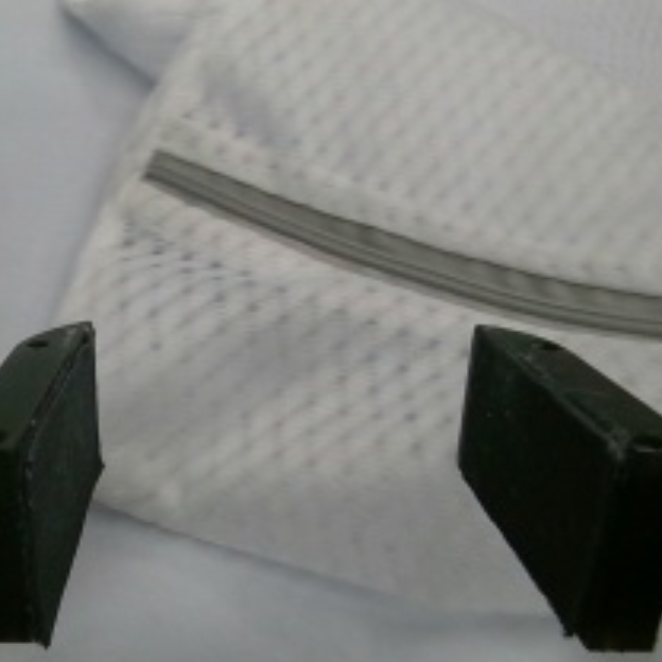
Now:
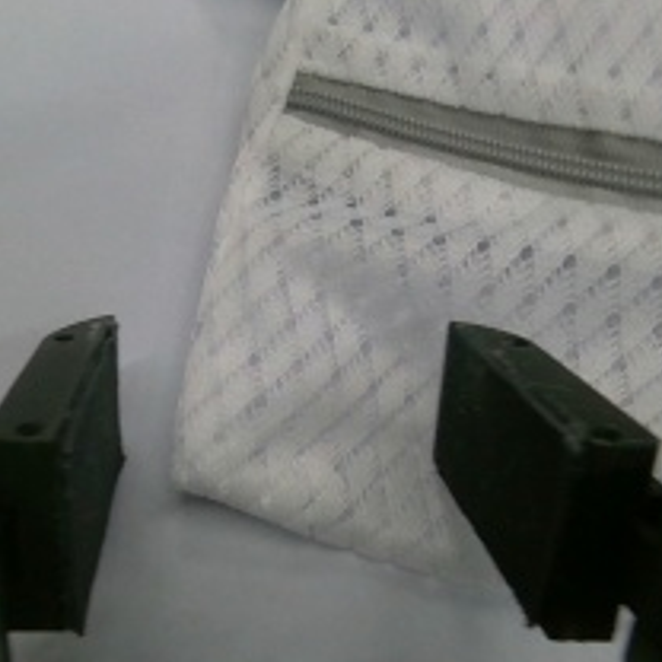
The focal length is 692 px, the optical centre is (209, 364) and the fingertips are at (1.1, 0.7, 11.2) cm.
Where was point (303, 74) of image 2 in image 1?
[160, 153]
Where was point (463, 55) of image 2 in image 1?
[281, 157]
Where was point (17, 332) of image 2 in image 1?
out of view
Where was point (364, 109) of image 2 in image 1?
[204, 186]
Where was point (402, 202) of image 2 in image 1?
[226, 258]
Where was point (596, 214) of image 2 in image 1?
[365, 285]
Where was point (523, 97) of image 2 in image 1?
[322, 194]
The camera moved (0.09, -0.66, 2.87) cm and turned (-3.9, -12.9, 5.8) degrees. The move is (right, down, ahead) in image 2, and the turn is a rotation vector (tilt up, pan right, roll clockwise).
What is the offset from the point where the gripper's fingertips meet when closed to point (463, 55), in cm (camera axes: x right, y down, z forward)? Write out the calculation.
In image 1: (281, 157)
Lens distortion: small
With the camera's turn undone = (281, 157) rotated by (3.9, 12.9, -5.8) degrees = (423, 78)
Parallax in x = 423 - 463 = -40 px
Pixels from centre = 423 - 209 = 214 px
Depth = (focal length * move right - pixels from centre * move ahead) / parallax = (692 * 0.09 - 214 * 2.87) / (-40) = (62.28 - 614.18) / (-40) = -551.9 / (-40) = 13.8 cm
Right of the camera = (x - centre x) * depth / focal length = (463 - 209) * 13.8 / 692 = 5.1 cm
Down from the camera = (y - centre y) * depth / focal length = (55 - 364) * 13.8 / 692 = -6.2 cm
From the fingertips = (right, down, depth) - fingertips = (5.1, -6.2, 13.8) - (1.1, 0.7, 11.2) = (4.0, -6.9, 2.6) cm
Between the fingers? no
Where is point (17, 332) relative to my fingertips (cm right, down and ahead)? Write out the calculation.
In image 1: out of view, so can't triangulate
Estimated depth: about 12.2 cm
Right of the camera = (x - centre x) * depth / focal length = (17 - 209) * 12.2 / 692 = -3.4 cm
Down from the camera = (y - centre y) * depth / focal length = (332 - 364) * 12.2 / 692 = -0.6 cm
From the fingertips = (right, down, depth) - fingertips = (-3.4, -0.6, 12.2) - (1.1, 0.7, 11.2) = (-4.5, -1.3, 1.0) cm
Between the fingers? maybe
